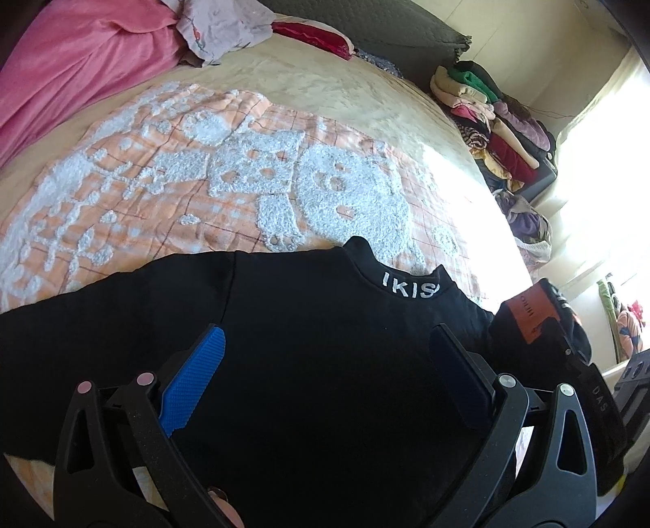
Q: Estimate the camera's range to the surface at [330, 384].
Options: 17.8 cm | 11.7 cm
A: 17.8 cm
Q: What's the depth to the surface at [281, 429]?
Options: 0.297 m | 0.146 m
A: 0.146 m
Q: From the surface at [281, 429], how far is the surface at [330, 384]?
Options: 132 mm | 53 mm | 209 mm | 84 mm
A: 53 mm
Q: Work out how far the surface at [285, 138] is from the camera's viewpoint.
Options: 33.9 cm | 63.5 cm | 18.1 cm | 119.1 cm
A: 33.9 cm
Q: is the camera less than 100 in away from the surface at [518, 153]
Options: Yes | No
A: Yes
